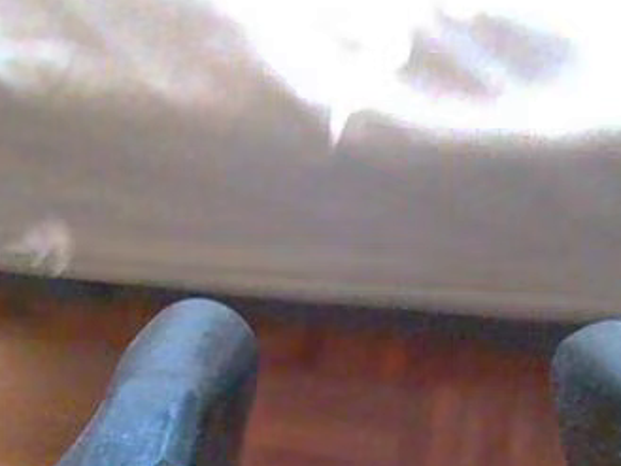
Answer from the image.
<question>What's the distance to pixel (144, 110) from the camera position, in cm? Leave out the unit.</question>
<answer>33.8</answer>
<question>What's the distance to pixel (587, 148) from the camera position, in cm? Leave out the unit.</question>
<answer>31.8</answer>
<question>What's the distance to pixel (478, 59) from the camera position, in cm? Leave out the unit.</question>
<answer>31.0</answer>
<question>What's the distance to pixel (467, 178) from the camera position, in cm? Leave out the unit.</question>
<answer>34.0</answer>
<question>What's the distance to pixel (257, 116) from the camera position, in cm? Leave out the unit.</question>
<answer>33.1</answer>
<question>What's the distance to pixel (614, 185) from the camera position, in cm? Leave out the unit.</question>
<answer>33.1</answer>
